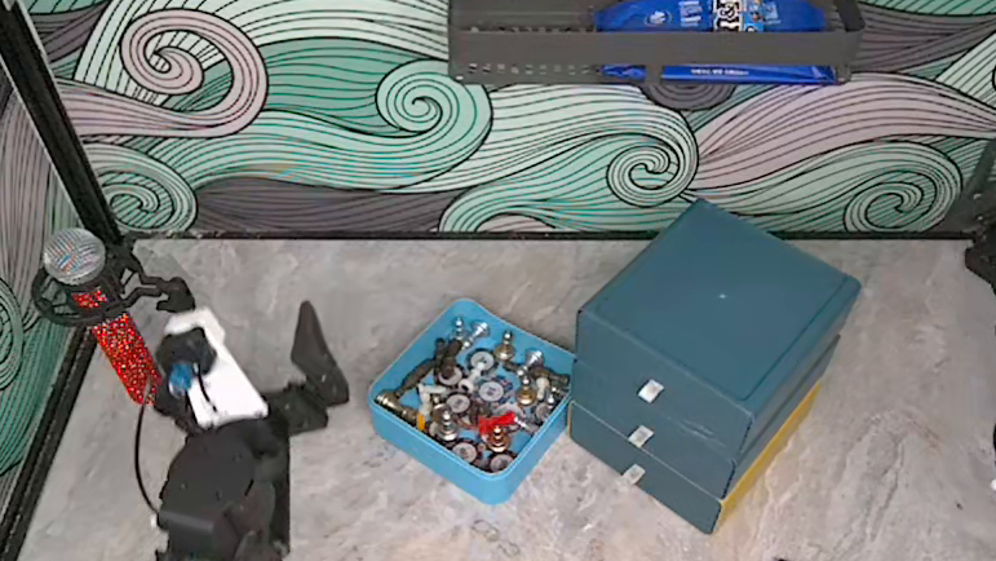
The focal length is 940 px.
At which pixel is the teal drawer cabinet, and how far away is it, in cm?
(700, 365), 82.1 cm
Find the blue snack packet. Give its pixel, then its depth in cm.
(669, 7), 94.3 cm
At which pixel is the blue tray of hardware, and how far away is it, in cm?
(478, 398), 106.4 cm
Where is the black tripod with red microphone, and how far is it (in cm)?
(85, 281), 84.0 cm
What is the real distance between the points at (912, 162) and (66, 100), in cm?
104.5
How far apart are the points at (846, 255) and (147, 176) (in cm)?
91.1
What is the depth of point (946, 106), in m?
1.131
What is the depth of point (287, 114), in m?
1.149
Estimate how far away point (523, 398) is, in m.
1.062
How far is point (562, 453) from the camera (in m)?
1.029
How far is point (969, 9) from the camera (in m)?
1.025
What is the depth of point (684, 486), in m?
0.920
